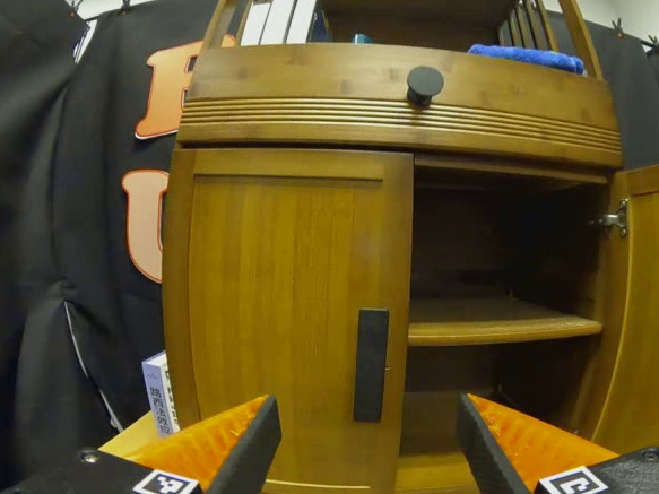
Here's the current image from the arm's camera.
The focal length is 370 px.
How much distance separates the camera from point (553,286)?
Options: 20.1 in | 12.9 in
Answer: 20.1 in
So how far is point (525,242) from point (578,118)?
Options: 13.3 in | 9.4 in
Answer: 13.3 in
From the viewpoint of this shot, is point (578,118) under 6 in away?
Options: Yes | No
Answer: No
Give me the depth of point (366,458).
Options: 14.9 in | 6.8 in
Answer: 14.9 in
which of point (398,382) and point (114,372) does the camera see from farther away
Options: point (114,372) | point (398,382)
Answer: point (114,372)
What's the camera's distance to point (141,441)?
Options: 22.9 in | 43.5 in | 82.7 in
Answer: 22.9 in
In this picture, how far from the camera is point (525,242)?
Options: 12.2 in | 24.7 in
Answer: 24.7 in
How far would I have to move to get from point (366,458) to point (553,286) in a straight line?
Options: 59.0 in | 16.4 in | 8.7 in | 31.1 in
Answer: 16.4 in
